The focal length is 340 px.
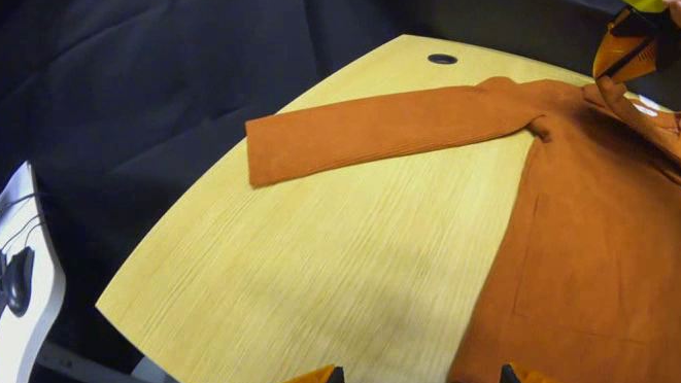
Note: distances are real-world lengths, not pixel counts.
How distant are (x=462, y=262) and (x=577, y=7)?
554 millimetres

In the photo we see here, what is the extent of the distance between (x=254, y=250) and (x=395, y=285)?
119 millimetres

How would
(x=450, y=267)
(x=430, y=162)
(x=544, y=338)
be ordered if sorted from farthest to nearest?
(x=430, y=162), (x=450, y=267), (x=544, y=338)

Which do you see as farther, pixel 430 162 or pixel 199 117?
pixel 199 117

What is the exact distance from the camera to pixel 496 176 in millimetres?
300

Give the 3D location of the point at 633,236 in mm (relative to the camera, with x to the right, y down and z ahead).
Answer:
(271, 38, 217)

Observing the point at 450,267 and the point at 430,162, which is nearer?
the point at 450,267

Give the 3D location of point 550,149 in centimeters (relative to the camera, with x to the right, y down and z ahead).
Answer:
(23.4, -6.3, 32.0)

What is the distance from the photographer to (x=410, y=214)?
0.899 feet

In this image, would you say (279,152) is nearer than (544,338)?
No

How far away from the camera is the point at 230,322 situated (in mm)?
216

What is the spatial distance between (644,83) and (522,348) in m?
0.62

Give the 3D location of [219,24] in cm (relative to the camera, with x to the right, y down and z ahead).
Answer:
(-27.6, -39.8, 57.6)

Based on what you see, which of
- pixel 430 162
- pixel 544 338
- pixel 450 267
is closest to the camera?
pixel 544 338

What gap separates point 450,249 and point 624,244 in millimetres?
172

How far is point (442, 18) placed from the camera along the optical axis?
1.879 ft

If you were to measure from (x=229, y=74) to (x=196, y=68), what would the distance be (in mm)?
81

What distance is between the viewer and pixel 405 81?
0.47 metres

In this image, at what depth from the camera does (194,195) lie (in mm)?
326

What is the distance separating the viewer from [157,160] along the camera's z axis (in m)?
0.70

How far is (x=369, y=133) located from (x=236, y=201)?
6.44 inches

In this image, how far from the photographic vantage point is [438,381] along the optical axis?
166mm

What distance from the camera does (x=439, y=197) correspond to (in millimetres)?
286
